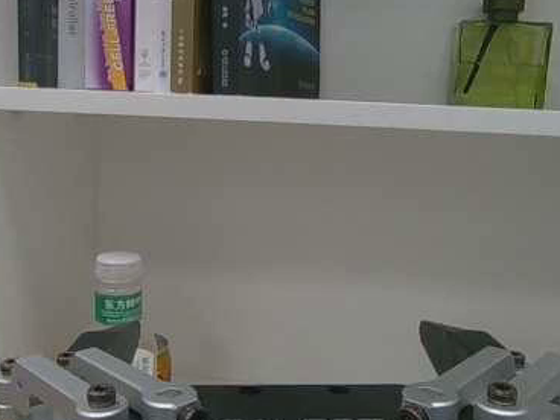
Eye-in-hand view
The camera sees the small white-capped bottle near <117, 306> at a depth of 19 in.
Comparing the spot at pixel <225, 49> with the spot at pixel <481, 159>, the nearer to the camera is the spot at pixel <225, 49>.
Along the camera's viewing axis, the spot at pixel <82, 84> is 20 in out.
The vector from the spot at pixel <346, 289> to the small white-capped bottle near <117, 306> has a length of 11 in.
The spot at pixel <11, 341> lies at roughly 20 in from the camera.
